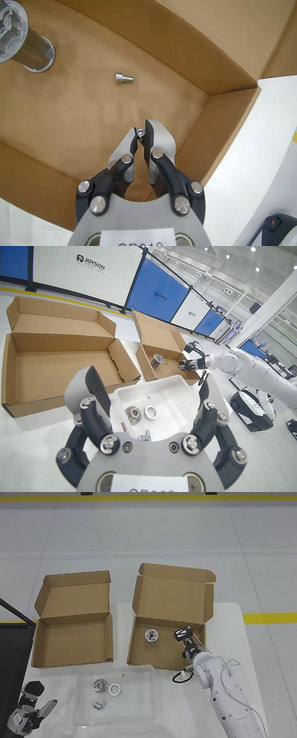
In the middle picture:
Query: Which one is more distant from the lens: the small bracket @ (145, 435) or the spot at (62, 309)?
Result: The spot at (62, 309).
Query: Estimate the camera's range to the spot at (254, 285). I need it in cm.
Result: 331.3 centimetres.
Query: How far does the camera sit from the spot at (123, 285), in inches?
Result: 62.0 inches.
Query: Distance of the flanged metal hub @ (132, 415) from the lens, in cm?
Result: 34.1 centimetres.
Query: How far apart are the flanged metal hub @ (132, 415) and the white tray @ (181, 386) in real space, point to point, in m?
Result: 0.227 metres.
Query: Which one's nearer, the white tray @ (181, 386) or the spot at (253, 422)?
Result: The white tray @ (181, 386).
